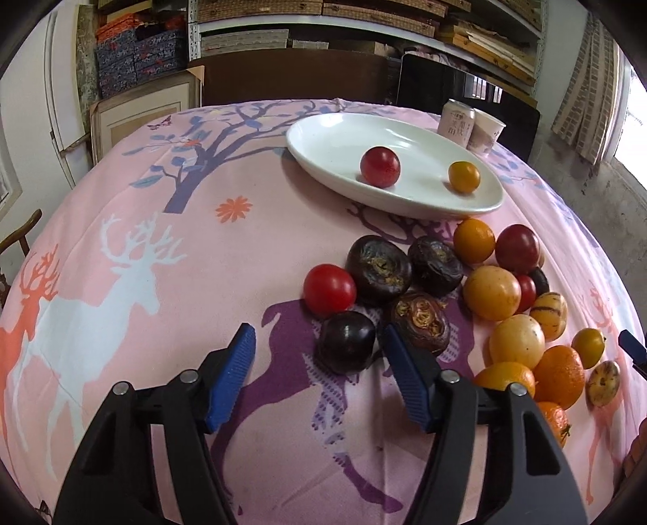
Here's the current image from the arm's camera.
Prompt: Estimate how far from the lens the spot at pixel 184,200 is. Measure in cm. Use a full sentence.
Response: The camera is separated from the spot at pixel 184,200 by 20.9 cm.

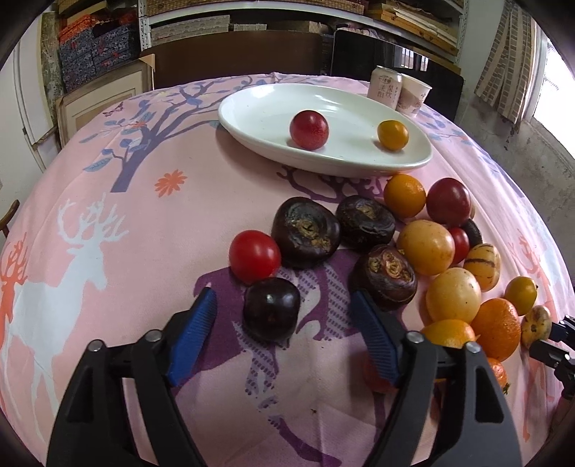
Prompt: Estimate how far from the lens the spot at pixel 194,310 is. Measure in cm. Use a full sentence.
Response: The camera is separated from the spot at pixel 194,310 by 9.0 cm.

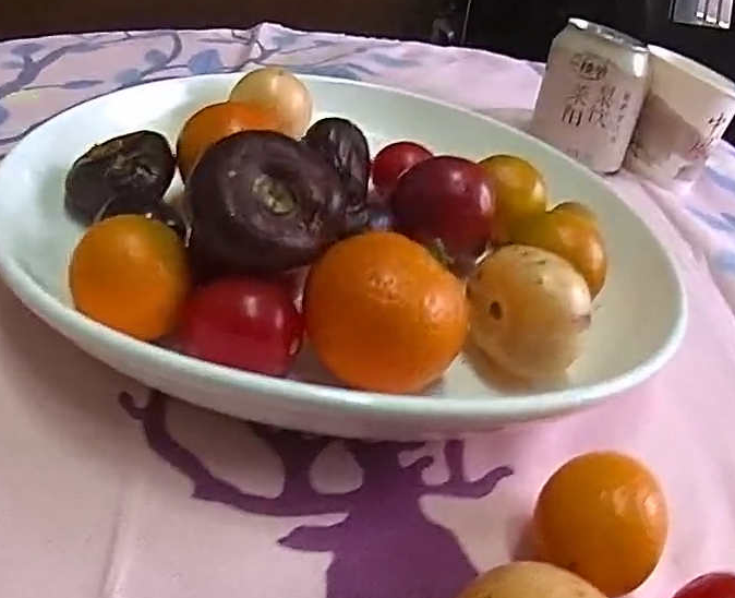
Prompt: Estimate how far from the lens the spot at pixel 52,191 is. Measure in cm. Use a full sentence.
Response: The camera is separated from the spot at pixel 52,191 by 23.8 cm.

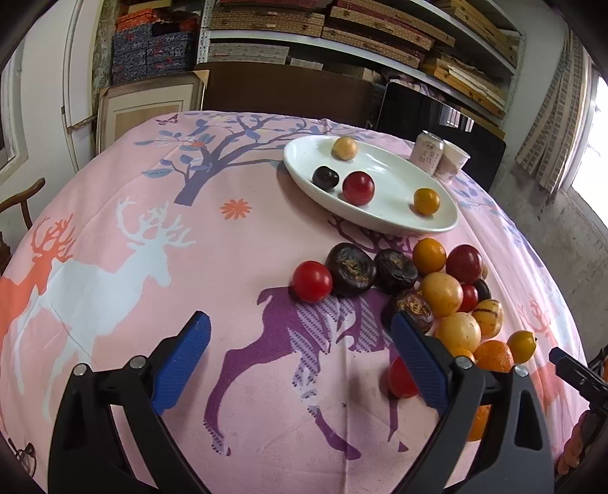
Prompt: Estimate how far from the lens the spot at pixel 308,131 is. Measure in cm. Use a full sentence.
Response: The camera is separated from the spot at pixel 308,131 by 45.6 cm.

